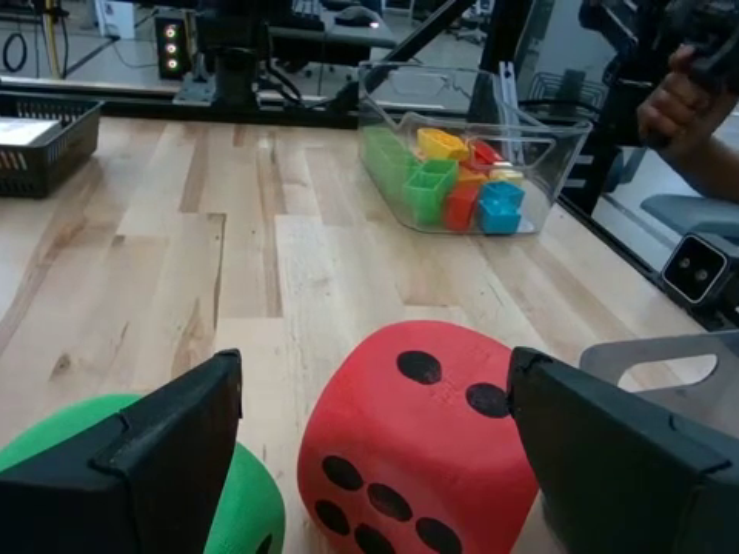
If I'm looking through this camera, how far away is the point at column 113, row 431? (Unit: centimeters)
6.5cm from the camera.
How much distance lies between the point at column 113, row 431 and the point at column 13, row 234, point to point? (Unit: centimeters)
Close to 40.0cm.
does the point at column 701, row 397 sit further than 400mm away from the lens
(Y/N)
N.
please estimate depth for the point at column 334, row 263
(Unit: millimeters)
Roughly 401mm from the viewpoint.
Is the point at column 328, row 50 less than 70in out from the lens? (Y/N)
Y.
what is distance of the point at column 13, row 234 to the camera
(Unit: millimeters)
That's 374mm.
